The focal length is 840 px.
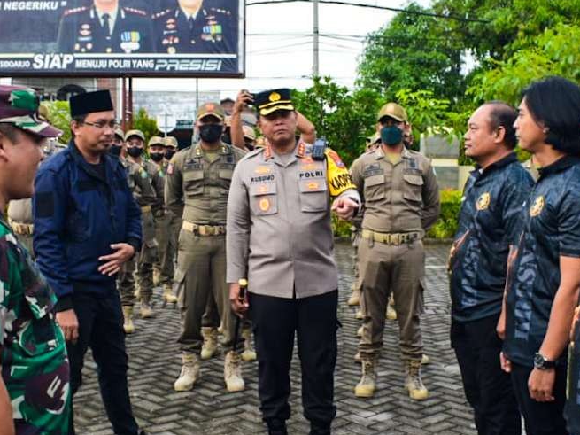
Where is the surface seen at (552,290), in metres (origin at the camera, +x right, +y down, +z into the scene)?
(1.08, 0.30, 3.46)

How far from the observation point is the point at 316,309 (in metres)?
5.03

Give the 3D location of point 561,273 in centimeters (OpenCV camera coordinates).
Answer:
(104, 21, 323)

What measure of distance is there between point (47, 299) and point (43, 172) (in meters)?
2.60

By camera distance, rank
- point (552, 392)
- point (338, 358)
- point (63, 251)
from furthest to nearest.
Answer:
point (338, 358)
point (63, 251)
point (552, 392)

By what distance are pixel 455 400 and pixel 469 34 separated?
27.8m

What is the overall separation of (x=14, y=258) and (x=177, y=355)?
578 cm

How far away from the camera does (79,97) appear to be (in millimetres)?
4779

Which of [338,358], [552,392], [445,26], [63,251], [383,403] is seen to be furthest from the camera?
[445,26]

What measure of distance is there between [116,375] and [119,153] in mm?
5031

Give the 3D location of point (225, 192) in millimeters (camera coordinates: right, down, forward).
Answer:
(-573, -218, 7450)

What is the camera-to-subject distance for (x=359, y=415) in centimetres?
598

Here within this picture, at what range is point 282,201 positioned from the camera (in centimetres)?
510

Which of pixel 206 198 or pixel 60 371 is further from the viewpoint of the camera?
pixel 206 198

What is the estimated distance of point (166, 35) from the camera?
17063 mm

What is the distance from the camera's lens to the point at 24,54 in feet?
57.3

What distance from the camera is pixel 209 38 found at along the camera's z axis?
670 inches

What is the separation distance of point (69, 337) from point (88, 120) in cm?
122

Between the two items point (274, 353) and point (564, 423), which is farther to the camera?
point (274, 353)

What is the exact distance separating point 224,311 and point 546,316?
3.92 meters

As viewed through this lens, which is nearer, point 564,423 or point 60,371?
point 60,371

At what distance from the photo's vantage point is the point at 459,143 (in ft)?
60.1

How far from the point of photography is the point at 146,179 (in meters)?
10.2
